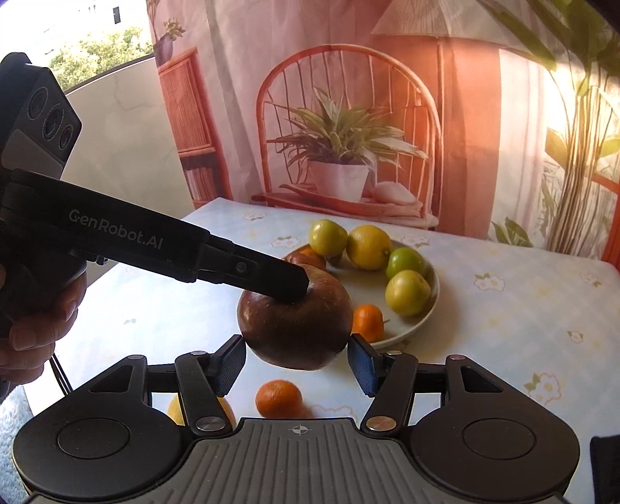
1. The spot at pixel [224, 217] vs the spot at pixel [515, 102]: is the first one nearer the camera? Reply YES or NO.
NO
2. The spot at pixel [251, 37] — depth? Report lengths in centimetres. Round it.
Estimated at 47 centimetres.
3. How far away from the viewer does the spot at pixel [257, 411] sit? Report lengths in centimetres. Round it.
23 centimetres, roughly.
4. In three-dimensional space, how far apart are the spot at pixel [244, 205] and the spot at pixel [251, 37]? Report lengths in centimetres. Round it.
Somewhere around 39 centimetres.
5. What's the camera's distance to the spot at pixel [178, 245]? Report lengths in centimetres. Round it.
Approximately 9 centimetres.
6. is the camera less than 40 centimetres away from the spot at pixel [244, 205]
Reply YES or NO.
NO
